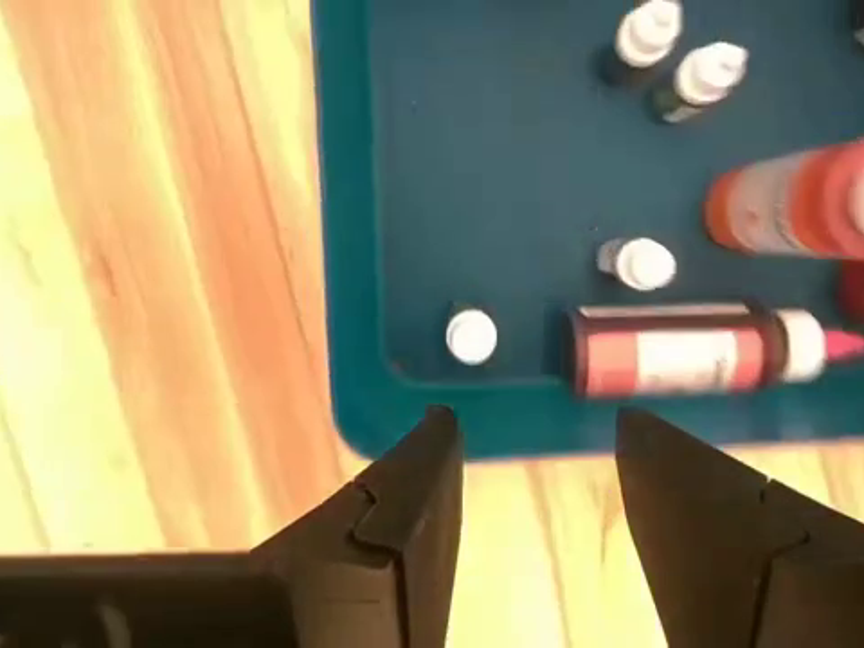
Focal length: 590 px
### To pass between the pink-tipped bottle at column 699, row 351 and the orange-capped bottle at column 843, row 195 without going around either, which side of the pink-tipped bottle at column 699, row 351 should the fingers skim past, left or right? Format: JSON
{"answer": "right"}

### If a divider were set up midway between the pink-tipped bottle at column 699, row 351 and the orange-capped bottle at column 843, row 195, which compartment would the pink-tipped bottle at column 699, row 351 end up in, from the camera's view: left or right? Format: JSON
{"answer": "left"}

